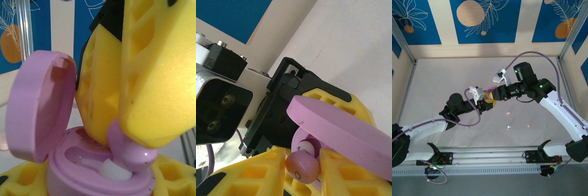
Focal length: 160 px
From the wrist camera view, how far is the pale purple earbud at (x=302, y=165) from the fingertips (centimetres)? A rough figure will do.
The Euclidean distance from the gripper fingertips to the pale purple earbud at (x=302, y=165) is 1 cm.
